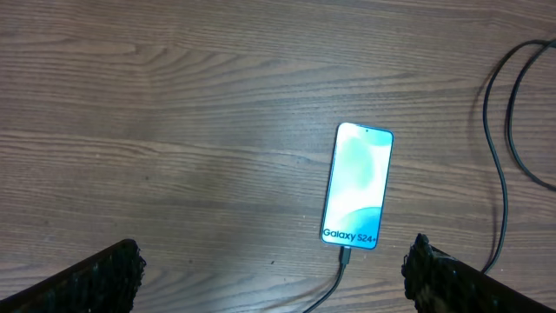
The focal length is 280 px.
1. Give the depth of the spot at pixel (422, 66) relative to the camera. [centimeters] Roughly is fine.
39 centimeters.
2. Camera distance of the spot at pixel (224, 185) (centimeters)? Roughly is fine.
36 centimeters.
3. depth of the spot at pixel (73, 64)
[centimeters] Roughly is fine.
35 centimeters.
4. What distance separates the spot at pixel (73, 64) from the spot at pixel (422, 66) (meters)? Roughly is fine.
0.46 meters.
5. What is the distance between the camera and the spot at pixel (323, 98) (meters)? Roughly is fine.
0.38 meters.
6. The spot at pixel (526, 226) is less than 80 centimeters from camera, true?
Yep.
